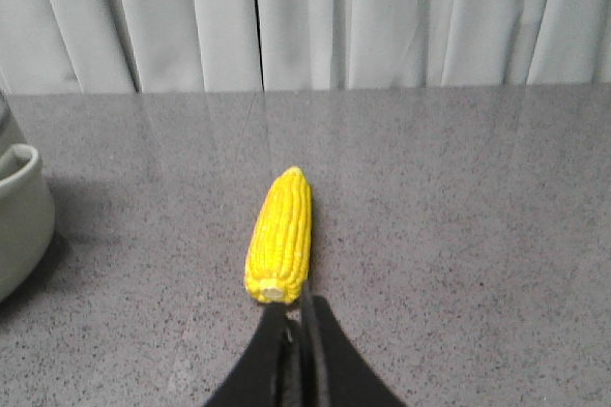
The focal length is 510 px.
Query: In this image, is the corn less than 63 cm from the tips of the fingers?
Result: Yes
Query: Ignoring left-right and up-down, how far ahead of the fingers along the gripper's axis is the pot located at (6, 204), in cm? A rough figure will do. Tell me briefly.
Result: Approx. 26 cm.
Query: Sideways distance, fingertips to the pot, in cm? A rough figure will do. Tell me briefly.
Result: About 22 cm to the left.
